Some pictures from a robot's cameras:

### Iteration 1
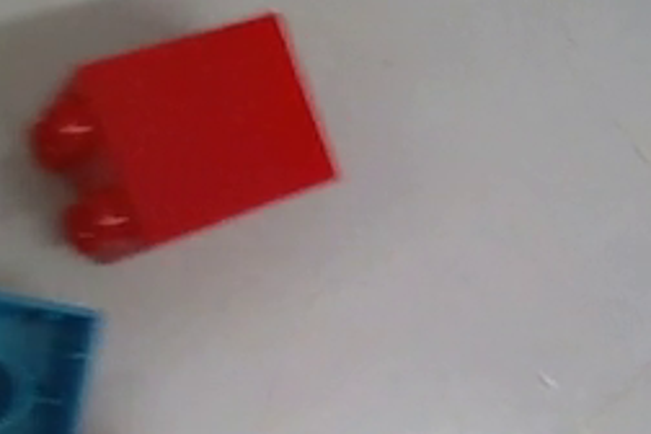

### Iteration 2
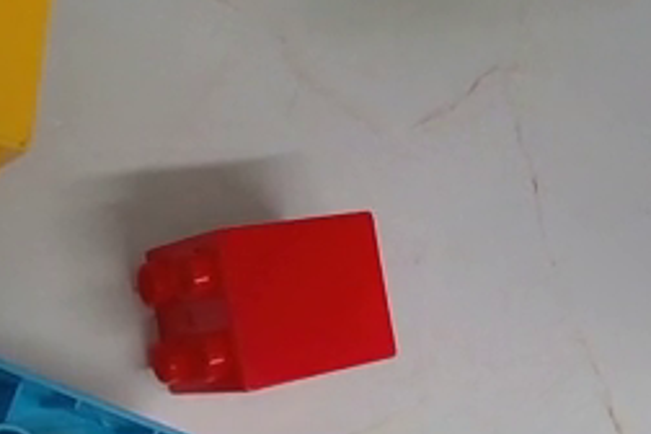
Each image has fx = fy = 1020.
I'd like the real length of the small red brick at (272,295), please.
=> about 50 mm
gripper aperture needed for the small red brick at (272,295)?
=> about 32 mm
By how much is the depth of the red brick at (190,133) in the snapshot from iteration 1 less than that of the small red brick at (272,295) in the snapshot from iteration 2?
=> 30 mm
